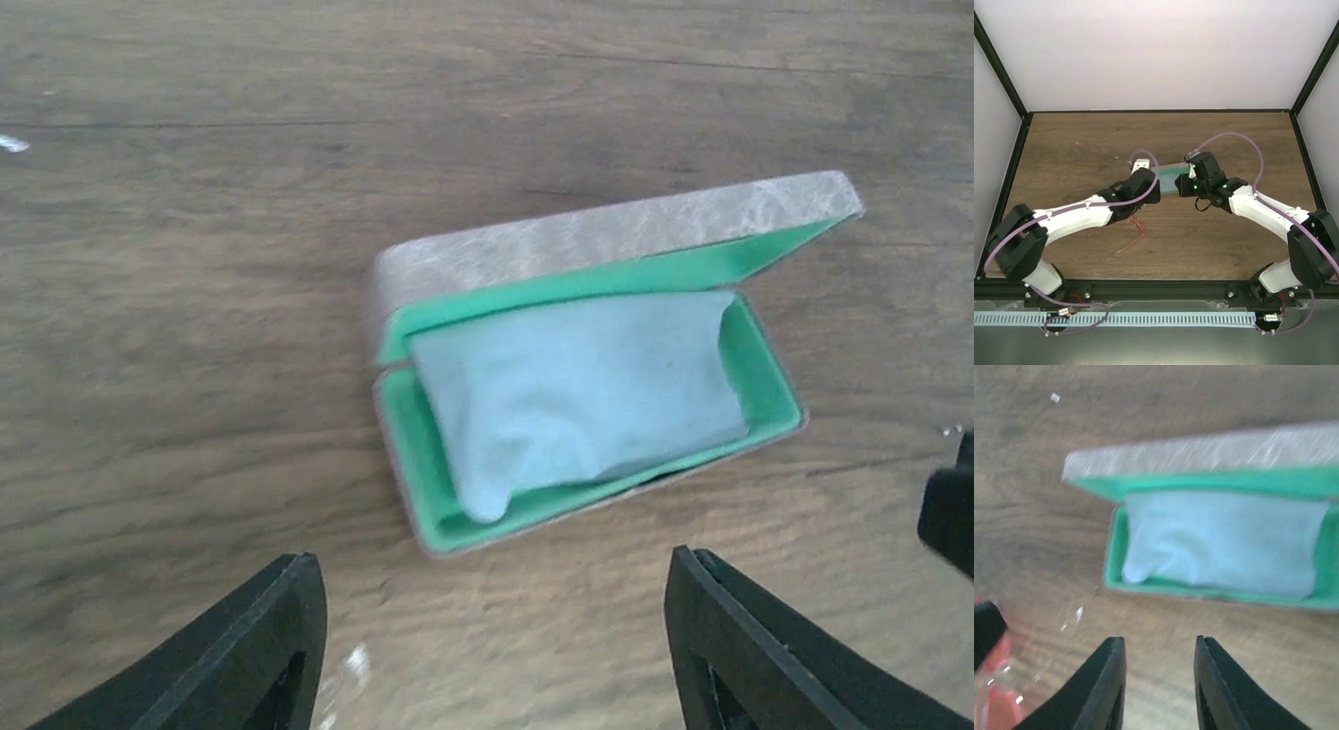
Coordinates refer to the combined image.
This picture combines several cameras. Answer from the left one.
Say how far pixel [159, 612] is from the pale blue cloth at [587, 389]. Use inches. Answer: roughly 6.2 in
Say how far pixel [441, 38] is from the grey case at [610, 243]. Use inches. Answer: roughly 7.8 in
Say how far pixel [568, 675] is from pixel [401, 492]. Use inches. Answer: roughly 3.3 in
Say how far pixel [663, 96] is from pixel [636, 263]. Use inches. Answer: roughly 7.6 in
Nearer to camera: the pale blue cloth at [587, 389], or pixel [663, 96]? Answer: the pale blue cloth at [587, 389]
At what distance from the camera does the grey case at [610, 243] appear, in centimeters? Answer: roughly 16.3 cm
